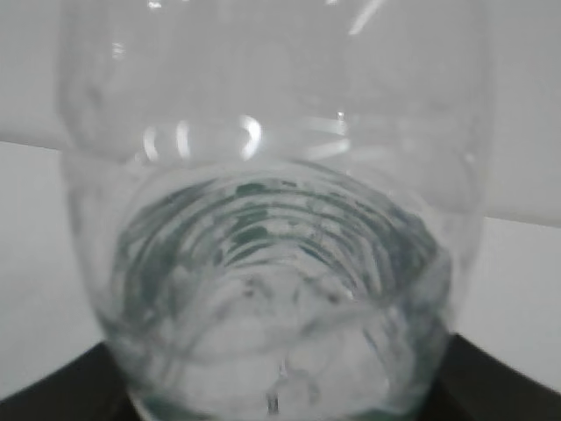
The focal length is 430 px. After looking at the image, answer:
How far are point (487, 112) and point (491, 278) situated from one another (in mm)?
172

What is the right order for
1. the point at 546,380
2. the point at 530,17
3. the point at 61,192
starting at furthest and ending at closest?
the point at 61,192 > the point at 530,17 > the point at 546,380

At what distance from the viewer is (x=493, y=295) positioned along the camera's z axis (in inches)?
15.04

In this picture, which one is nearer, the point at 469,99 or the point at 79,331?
the point at 79,331

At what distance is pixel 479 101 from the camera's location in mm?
448

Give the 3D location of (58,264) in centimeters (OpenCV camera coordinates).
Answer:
(-21.9, 6.8, 42.3)

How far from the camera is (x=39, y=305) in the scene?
0.37 metres

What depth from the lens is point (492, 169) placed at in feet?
1.58

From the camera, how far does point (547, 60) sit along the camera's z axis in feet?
1.34

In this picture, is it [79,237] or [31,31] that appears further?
[31,31]

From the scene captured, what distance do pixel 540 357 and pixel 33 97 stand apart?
0.71 metres

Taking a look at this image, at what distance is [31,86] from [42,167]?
0.13 m

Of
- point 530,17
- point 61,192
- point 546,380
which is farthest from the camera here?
point 61,192

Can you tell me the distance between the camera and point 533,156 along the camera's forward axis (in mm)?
460

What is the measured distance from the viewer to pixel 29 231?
475mm

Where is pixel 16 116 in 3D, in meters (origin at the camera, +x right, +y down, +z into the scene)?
(-0.420, -0.124, 0.685)

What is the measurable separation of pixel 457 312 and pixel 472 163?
18.8 centimetres

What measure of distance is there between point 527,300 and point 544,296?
19 mm

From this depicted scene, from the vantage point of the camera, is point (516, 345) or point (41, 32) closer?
point (516, 345)

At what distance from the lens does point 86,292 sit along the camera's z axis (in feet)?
1.27

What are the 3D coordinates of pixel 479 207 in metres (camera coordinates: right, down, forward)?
(0.224, 0.015, 0.493)

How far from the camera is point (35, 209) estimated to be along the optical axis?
1.694 ft

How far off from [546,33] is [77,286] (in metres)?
0.49
